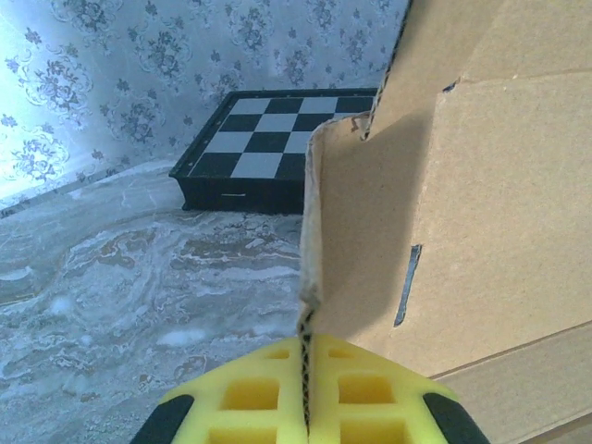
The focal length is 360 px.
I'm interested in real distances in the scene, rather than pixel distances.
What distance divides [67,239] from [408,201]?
0.34 meters

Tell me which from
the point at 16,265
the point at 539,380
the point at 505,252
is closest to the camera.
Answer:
the point at 505,252

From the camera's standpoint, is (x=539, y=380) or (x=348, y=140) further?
(x=539, y=380)

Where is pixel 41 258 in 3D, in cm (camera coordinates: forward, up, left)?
(32.4, -3.3, 23.4)

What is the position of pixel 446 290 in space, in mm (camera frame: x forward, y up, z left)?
(143, -27, -58)

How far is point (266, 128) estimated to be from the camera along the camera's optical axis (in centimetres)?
37.7

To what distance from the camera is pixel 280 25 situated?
477mm

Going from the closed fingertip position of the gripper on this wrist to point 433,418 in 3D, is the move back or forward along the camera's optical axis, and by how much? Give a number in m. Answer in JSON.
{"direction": "back", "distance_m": 0.037}

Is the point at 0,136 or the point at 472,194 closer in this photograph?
the point at 472,194

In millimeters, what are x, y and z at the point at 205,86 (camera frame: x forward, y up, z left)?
(461, 173, 121)

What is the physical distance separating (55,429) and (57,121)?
31.2 centimetres

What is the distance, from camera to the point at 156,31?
39.8cm

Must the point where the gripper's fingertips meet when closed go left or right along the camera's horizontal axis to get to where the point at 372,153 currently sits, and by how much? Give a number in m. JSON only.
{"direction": "right", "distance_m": 0.017}

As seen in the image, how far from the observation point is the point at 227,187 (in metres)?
0.33

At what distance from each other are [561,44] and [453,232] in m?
0.06

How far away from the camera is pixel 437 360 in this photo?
0.17 metres

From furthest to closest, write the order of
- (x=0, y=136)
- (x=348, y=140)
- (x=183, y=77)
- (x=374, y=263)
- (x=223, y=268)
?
1. (x=183, y=77)
2. (x=0, y=136)
3. (x=223, y=268)
4. (x=374, y=263)
5. (x=348, y=140)

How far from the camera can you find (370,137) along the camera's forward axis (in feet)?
0.29

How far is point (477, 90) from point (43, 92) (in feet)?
1.39

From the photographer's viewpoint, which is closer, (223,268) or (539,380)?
(539,380)

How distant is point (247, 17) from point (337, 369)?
47.6 centimetres

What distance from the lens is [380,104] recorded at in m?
0.09

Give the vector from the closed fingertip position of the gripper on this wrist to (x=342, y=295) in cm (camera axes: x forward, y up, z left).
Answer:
(2.1, 1.2, -1.2)

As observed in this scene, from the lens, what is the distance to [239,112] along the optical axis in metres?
0.41

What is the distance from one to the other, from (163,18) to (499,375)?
1.468 ft

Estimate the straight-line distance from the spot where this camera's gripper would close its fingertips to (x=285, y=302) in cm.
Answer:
17.3

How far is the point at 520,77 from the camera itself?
0.10 meters
